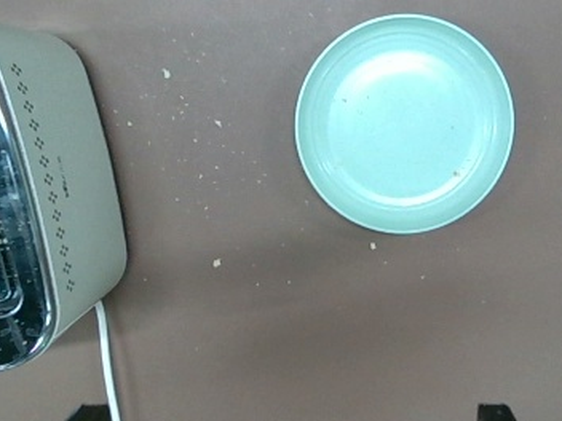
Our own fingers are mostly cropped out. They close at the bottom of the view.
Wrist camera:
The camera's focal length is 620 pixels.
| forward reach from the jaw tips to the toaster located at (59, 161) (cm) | 30.0 |
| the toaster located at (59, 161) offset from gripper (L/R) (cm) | left by 19.5 |
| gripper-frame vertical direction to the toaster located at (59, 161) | up |
